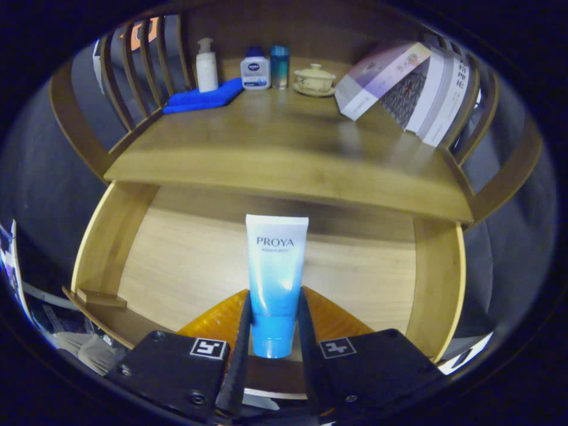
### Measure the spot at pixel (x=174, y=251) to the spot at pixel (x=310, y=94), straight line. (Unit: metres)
About 0.400 m apart.

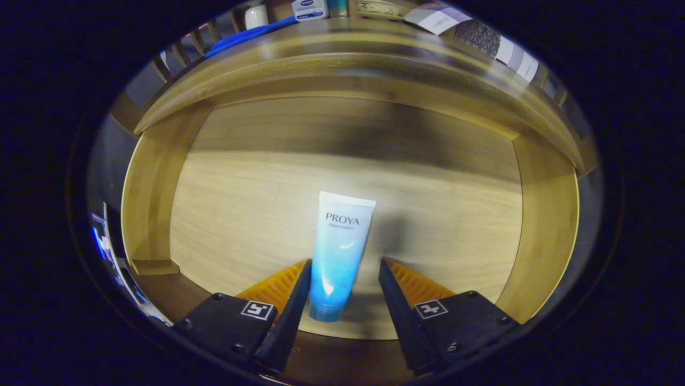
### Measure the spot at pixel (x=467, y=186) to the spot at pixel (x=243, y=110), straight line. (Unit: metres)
About 0.290 m apart.

